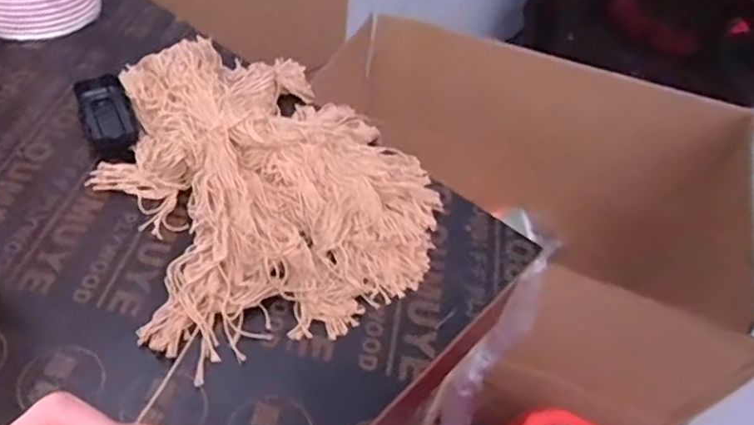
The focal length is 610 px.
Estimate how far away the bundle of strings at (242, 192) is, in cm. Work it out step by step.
Endpoints: (204, 38), (309, 339)
Physical size ≈ 31.3 cm
Size in pixels = √((309 − 204)² + (339 − 38)²) = 319 px
Depth = focal length × physical size / size in pixels = 610 × 31.3 / 319 = 59.9 cm
